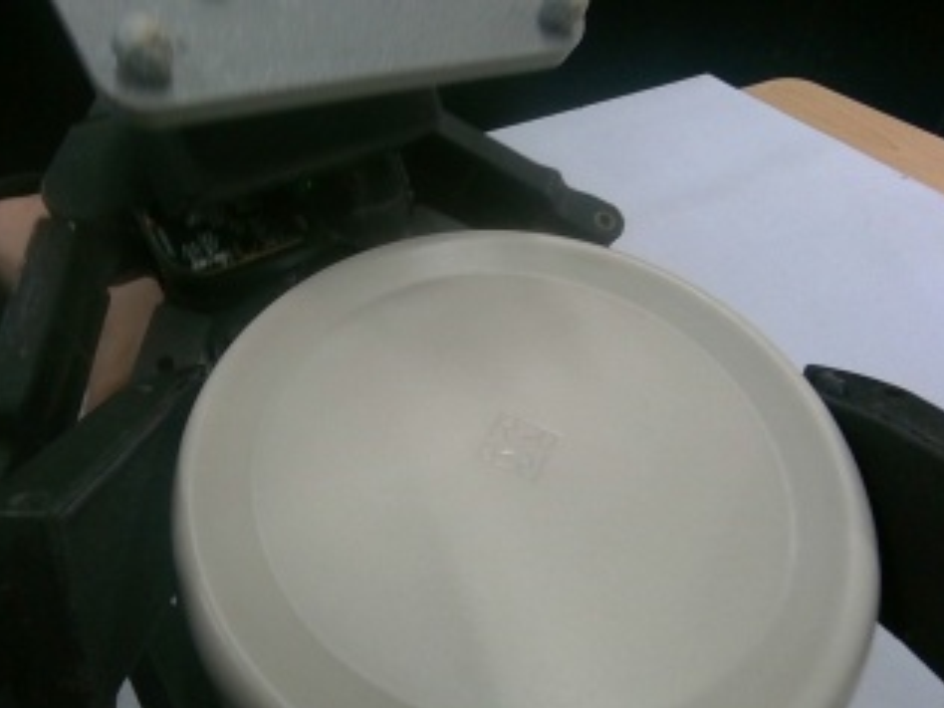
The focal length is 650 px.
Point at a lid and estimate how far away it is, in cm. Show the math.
Pixel: (524, 512)
Edges: (180, 473), (855, 473)
Size in the image = 855 - 180 = 675 px
Real size ~ 7.5 cm
Depth = focal length * real size / size in the image = 650 * 7.5 / 675 = 7.2 cm
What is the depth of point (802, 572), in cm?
6.7
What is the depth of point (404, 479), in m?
0.072
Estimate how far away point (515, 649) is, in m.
0.061
